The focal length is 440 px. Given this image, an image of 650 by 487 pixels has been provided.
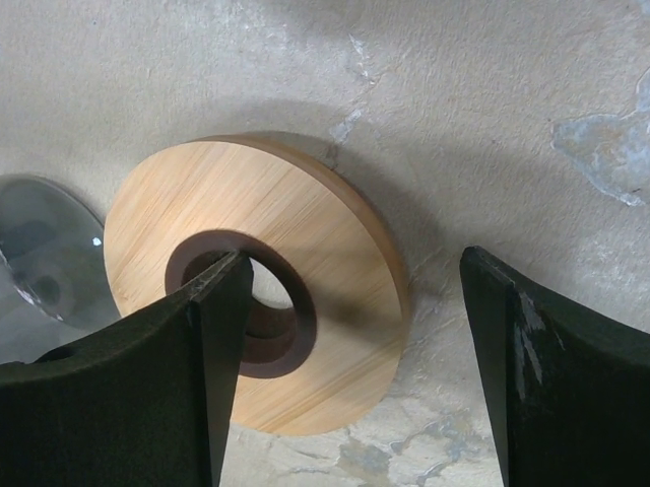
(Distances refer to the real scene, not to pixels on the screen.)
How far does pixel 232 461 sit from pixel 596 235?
21.2 centimetres

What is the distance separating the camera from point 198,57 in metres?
0.158

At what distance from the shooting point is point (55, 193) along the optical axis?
20.6 centimetres

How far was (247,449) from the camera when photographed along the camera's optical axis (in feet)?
0.764

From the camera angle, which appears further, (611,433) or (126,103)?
(126,103)

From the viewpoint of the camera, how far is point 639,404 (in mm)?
53

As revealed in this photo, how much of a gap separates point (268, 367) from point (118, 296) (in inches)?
2.61

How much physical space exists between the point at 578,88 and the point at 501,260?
56 mm

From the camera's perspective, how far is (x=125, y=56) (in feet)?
0.555

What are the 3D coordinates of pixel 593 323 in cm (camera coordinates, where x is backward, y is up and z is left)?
(-8.1, -1.5, -5.2)

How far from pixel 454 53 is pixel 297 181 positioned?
5.9 centimetres

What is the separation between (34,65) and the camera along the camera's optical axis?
0.613 feet

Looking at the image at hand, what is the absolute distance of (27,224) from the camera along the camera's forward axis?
0.638ft

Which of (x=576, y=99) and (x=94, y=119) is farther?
(x=94, y=119)

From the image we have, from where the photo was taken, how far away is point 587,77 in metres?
0.116

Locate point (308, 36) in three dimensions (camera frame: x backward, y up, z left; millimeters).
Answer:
(-141, 66, 5)

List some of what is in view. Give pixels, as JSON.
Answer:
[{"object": "wooden ring", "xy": [342, 255]}]

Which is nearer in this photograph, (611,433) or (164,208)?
(611,433)
